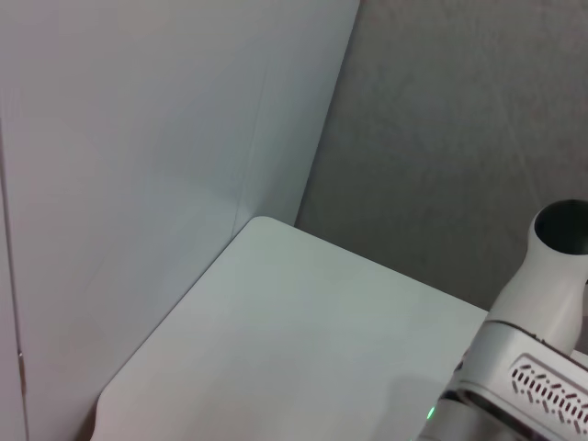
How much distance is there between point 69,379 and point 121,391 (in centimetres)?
8.8

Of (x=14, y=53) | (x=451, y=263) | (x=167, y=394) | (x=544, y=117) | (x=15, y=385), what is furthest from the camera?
(x=451, y=263)

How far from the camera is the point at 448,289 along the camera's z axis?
1169 mm

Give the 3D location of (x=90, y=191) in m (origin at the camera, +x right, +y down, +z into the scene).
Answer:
(-0.138, -0.022, 0.394)

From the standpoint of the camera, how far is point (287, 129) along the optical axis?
0.818m

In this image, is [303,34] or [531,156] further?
[531,156]

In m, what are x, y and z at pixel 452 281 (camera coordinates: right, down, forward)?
(0.338, 0.121, 1.154)

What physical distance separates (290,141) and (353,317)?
0.302 meters

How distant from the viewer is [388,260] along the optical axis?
118.8cm

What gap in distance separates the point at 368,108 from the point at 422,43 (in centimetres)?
14.7

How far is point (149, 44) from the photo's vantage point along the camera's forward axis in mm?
391

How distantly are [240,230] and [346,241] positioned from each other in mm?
457

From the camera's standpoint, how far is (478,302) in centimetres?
115.8

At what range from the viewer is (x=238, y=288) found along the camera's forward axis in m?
0.705

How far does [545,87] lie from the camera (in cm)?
89.3

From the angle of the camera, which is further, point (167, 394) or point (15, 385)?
point (167, 394)

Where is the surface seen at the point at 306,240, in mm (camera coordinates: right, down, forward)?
(27, 25, 810)

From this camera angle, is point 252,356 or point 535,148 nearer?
point 252,356

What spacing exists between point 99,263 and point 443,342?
44.7cm

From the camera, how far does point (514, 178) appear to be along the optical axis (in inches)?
38.95

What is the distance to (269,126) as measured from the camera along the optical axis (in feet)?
2.389

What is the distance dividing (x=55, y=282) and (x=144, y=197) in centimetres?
10.8

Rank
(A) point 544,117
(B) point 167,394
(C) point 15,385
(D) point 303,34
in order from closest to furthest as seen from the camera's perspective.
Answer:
(C) point 15,385 < (B) point 167,394 < (D) point 303,34 < (A) point 544,117
